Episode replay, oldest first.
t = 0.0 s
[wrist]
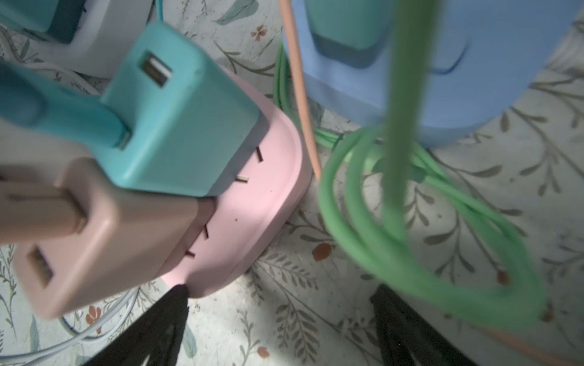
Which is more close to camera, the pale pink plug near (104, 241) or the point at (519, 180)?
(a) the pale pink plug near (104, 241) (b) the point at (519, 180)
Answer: a
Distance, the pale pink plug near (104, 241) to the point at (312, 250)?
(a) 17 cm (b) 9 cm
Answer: b
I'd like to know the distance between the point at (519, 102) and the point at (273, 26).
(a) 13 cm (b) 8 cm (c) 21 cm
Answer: a
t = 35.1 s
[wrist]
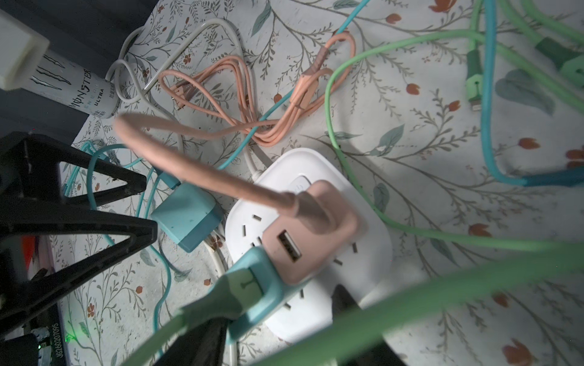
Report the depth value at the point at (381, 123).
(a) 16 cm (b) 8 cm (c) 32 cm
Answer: a
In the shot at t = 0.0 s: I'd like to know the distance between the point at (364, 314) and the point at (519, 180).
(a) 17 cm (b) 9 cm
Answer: b
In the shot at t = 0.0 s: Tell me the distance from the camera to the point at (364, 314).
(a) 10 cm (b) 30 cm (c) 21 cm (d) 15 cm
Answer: a
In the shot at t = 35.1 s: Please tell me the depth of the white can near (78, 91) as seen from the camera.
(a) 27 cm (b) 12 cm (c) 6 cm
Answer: a
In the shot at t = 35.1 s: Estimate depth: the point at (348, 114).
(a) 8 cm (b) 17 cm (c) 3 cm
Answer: b
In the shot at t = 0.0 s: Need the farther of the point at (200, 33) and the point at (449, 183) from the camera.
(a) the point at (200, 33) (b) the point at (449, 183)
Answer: a
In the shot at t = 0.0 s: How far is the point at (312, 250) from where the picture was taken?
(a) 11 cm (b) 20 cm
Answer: a
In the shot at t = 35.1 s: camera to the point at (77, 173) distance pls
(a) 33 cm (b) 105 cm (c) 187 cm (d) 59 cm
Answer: a
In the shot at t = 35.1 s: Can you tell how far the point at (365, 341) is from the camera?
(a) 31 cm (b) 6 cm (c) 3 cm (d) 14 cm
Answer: b
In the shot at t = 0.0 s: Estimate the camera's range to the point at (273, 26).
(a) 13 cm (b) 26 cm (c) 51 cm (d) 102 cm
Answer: a
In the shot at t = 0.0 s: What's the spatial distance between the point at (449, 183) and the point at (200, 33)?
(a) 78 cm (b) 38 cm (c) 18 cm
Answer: c
